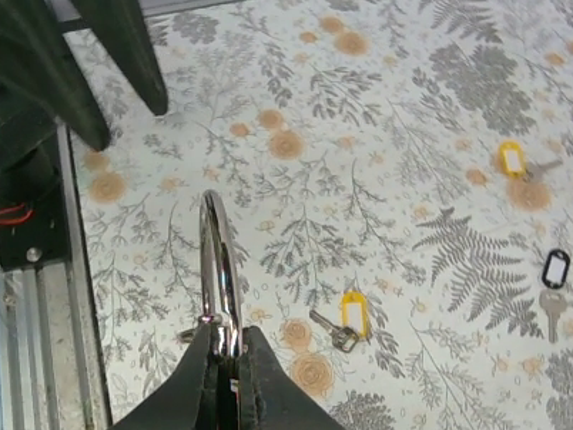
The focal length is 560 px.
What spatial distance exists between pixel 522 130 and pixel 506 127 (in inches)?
0.69

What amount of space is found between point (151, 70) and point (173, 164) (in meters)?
0.43

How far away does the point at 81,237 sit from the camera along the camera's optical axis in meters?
0.56

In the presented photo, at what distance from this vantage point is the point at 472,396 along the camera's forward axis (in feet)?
1.64

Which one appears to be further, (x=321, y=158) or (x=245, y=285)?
(x=321, y=158)

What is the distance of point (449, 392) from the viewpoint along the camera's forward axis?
1.644ft

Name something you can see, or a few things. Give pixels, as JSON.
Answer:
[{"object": "thin silver wire keyring", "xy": [218, 259]}]

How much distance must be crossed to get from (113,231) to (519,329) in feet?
1.34

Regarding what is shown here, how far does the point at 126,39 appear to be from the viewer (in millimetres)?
186

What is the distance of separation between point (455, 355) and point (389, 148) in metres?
0.24

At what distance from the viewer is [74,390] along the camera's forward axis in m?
0.47

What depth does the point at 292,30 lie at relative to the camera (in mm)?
733

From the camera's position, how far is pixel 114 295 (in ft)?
1.72

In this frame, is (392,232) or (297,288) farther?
(392,232)

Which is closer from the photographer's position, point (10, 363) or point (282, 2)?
point (10, 363)

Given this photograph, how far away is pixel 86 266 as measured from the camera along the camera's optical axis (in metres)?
0.54

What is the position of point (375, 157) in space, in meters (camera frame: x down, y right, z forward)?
(-0.063, 0.097, 0.636)

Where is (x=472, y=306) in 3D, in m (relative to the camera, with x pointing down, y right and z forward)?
(0.089, 0.178, 0.548)
